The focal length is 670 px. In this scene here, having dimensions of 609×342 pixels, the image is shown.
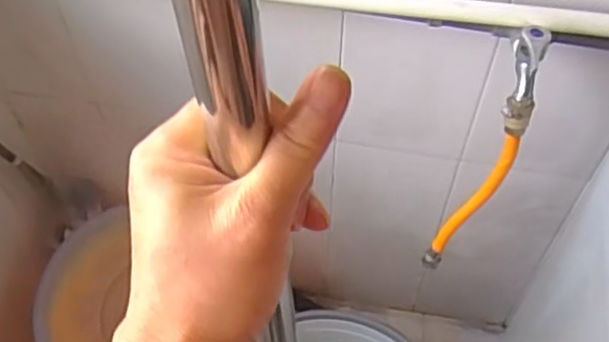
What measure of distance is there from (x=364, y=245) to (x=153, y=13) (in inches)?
26.35

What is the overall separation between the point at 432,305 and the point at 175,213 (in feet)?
4.60

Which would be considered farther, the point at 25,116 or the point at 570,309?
the point at 25,116

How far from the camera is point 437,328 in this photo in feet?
5.10

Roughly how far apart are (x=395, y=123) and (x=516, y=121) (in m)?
0.31

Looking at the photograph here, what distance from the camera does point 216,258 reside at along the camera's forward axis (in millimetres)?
240

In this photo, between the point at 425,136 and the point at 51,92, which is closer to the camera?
the point at 425,136

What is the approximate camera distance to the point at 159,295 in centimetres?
24.5

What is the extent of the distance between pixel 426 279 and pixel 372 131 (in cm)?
52.8

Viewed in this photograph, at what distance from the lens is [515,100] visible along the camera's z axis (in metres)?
0.72

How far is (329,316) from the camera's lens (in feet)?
4.30

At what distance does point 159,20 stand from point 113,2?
0.297 feet

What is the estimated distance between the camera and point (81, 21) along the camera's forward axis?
1172 millimetres

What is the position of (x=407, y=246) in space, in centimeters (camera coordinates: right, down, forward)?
(22.6, 16.5, 146.9)

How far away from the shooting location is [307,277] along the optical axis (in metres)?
1.58

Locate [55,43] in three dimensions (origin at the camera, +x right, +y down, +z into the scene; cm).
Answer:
(-42.4, -21.8, 115.8)

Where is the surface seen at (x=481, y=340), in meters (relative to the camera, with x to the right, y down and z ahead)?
(0.412, 0.394, 1.553)

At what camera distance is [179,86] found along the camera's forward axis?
1.34 metres

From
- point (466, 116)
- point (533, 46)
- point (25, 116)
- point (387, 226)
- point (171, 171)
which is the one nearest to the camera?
point (171, 171)

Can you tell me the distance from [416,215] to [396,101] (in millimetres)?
498

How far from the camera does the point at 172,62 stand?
1317 mm

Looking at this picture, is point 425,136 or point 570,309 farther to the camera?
point 425,136

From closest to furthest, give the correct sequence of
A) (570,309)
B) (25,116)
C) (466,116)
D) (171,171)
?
(171,171) < (570,309) < (466,116) < (25,116)
